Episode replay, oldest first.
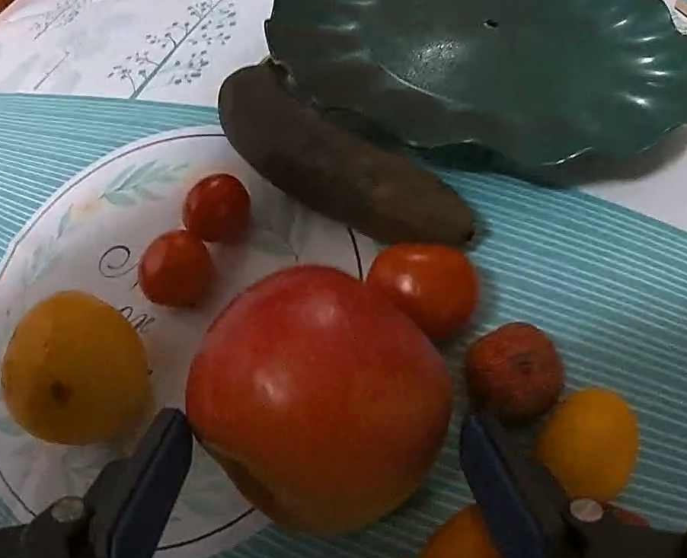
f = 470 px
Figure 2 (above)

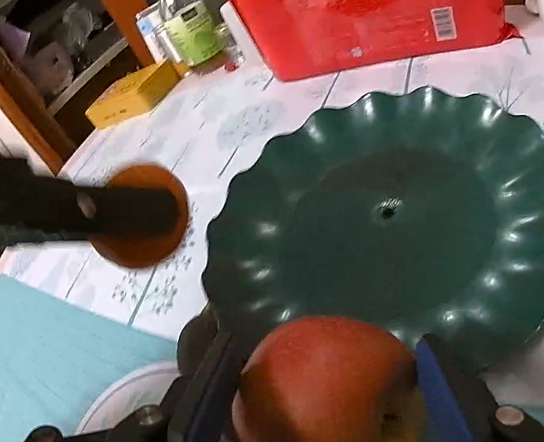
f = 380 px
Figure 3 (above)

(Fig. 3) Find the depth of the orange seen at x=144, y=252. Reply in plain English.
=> Estimated at 14.2 cm.
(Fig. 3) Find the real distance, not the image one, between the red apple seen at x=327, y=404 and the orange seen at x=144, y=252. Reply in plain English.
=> Straight line: 8.9 cm.
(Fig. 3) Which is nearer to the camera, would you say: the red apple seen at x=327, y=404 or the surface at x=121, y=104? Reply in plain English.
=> That would be the red apple seen at x=327, y=404.
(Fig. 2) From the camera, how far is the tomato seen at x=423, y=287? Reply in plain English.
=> Around 13.9 cm.
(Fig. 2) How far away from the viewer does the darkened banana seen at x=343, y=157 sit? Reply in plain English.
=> Close to 16.2 cm.
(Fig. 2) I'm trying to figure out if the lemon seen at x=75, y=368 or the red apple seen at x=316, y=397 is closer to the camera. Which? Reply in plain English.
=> The red apple is nearer the lens.
